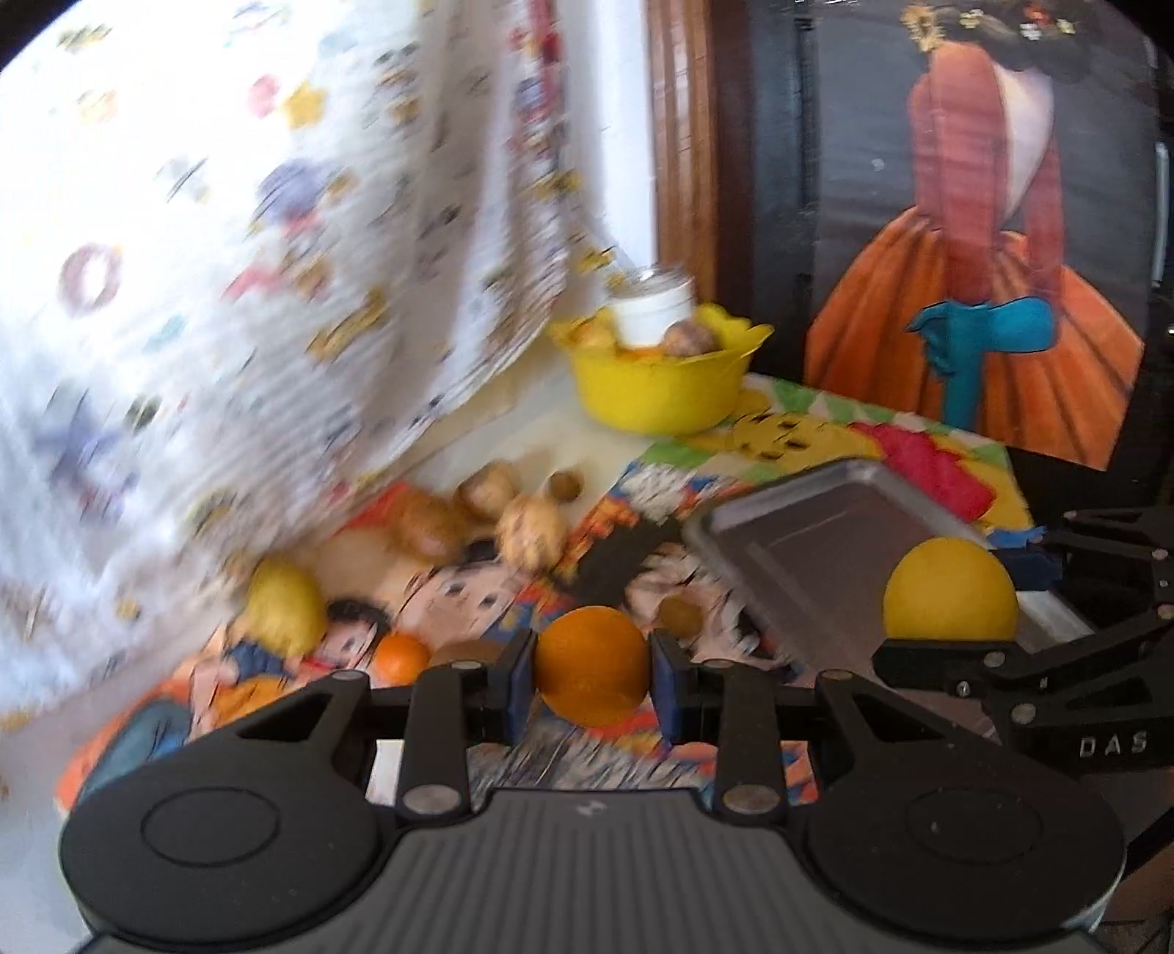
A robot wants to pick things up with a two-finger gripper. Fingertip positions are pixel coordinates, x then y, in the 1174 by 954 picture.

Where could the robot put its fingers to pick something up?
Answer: [[483, 552], [583, 532]]

